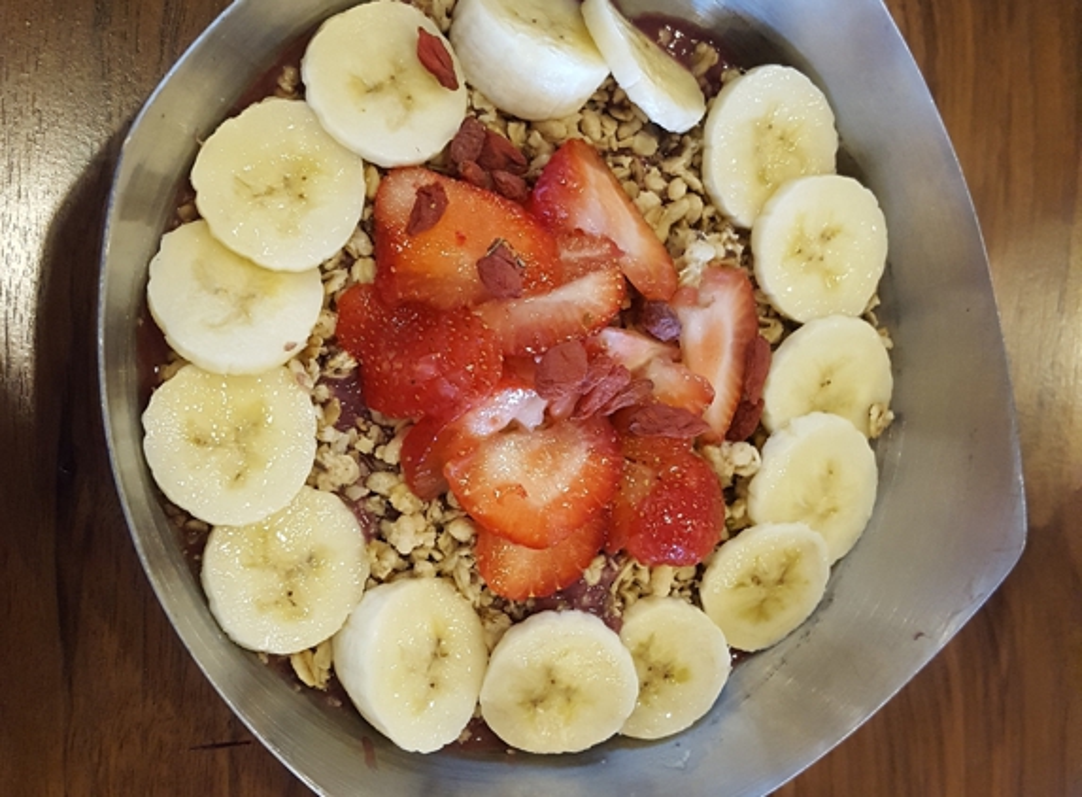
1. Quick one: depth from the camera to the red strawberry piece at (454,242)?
30.7 cm
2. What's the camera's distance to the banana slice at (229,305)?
29.5 cm
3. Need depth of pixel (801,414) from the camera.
34.2 cm
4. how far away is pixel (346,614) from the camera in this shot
31.0 cm
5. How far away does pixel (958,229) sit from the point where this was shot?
34.9 cm
